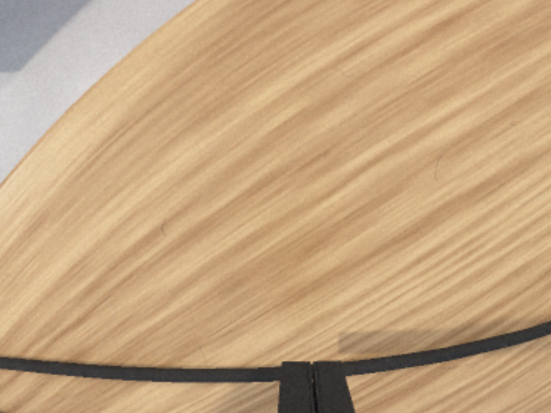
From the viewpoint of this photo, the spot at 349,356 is 16.0 cm away.
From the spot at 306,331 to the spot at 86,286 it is 9.0 cm.
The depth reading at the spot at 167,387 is 16.5 cm.
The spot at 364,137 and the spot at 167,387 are 13.1 cm apart.
